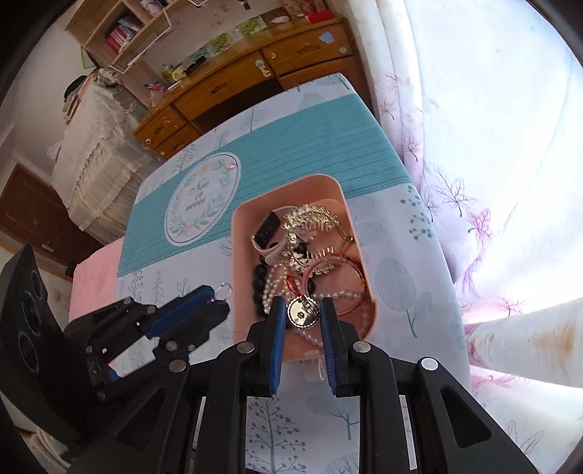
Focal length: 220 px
[request] Kindly provide the distance between the spot at (x=392, y=222) and the spot at (x=212, y=85). Give it in mm. Number only.
[reply] 978
[request] For this photo, is the spot at (x=299, y=273) or the spot at (x=109, y=268) closer to the camera?
[reply] spot at (x=299, y=273)
[request] Can you tell how far the spot at (x=212, y=85) is from the camera in mm? Number only.
[reply] 718
[request] What distance is the spot at (x=157, y=294) from the camera at in mm? Number only.
[reply] 333
